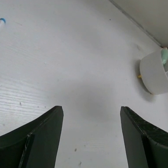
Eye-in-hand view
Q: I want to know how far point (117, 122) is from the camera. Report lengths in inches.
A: 16.8
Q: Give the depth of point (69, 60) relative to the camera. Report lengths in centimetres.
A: 38.0
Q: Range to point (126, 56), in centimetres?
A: 56.7
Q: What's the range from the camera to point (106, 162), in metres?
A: 0.360
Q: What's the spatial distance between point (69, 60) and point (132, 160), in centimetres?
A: 30.3
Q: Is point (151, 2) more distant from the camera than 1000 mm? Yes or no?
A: no
